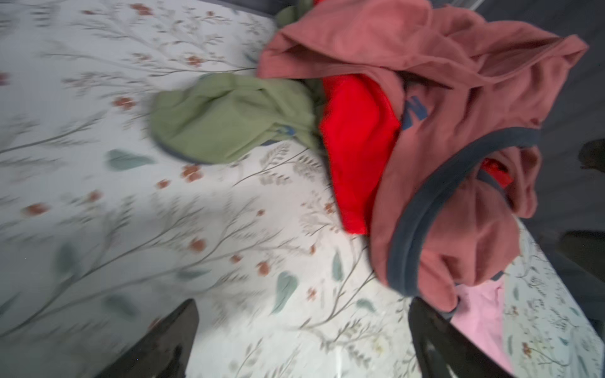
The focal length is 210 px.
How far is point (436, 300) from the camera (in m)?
0.21
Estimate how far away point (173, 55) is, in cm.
22.9
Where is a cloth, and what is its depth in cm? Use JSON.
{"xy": [211, 121], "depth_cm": 17.0}
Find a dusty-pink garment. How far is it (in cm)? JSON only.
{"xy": [477, 317], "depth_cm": 24.9}
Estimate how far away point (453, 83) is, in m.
0.19
